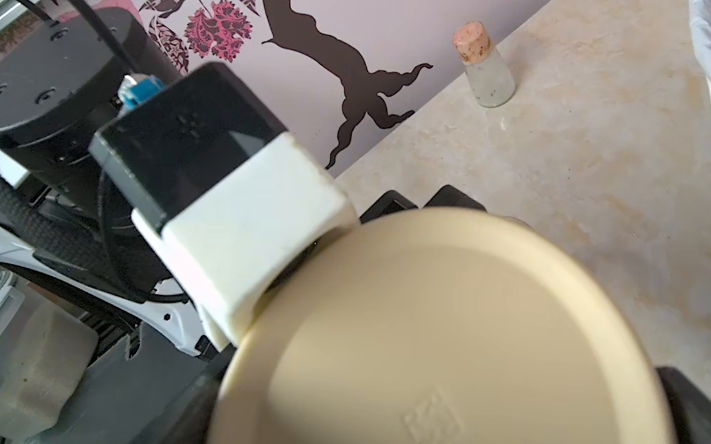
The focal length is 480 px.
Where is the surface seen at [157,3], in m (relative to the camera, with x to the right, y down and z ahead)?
(-0.254, -0.269, 0.634)

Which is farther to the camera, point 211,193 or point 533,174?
point 533,174

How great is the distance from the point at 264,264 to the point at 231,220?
10 millimetres

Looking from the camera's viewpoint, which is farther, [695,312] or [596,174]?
[596,174]

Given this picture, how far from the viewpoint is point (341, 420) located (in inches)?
3.43

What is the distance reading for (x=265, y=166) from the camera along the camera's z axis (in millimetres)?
102

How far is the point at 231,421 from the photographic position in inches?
3.57

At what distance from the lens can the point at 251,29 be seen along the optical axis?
684 mm

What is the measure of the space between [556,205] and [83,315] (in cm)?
85.8

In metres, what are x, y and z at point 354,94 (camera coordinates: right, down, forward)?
(-0.001, -0.202, 0.788)

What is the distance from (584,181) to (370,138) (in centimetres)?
41.7

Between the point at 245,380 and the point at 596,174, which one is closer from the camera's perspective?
the point at 245,380

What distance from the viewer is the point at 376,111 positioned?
2.685ft

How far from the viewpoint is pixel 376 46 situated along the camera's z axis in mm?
748

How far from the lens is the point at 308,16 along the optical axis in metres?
0.693

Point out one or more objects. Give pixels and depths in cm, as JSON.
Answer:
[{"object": "lid", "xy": [440, 406], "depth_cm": 8.4}]

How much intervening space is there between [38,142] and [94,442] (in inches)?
27.77

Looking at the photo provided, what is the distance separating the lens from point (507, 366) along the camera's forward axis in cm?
8.3
